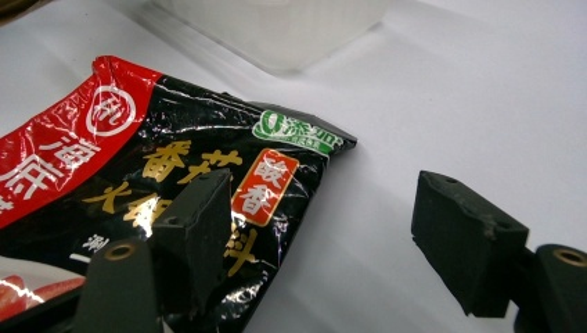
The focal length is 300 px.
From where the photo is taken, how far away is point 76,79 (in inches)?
8.80

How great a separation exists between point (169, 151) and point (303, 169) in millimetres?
62

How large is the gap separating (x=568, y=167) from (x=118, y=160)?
22.7 cm

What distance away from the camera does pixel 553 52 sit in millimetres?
228

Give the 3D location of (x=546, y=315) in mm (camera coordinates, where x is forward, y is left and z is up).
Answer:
(52, -44, -26)

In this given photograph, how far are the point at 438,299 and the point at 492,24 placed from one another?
252 millimetres

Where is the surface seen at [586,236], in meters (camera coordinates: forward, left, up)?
(0.132, -0.129, -0.031)

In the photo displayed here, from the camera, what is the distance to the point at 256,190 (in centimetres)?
11.9

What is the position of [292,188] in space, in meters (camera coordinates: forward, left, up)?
(0.122, 0.000, -0.009)

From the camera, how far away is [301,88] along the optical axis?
0.21 metres

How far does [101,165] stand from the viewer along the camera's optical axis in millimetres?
137

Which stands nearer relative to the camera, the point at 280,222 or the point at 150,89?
the point at 280,222

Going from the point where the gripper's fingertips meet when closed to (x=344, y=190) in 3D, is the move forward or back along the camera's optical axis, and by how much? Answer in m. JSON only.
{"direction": "forward", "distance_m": 0.041}

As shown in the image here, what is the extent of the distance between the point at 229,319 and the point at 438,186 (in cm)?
7.6

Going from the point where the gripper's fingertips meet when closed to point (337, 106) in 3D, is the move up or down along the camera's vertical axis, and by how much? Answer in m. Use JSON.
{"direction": "up", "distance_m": 0.045}

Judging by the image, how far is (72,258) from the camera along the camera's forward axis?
0.10m

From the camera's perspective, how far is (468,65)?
22.0 centimetres

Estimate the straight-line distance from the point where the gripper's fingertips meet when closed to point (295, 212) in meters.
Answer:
0.01

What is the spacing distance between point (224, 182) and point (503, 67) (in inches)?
9.07

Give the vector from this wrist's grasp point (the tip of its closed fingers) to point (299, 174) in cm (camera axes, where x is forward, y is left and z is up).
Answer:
(1.3, 0.6, 0.3)

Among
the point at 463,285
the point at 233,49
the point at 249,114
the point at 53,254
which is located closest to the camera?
the point at 463,285

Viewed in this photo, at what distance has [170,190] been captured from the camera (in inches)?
4.78

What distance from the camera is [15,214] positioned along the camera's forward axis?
11.5cm

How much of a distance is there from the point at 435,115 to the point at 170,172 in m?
0.16

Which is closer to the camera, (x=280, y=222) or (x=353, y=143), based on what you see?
(x=280, y=222)

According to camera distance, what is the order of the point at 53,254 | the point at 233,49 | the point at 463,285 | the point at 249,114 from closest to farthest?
the point at 463,285
the point at 53,254
the point at 249,114
the point at 233,49
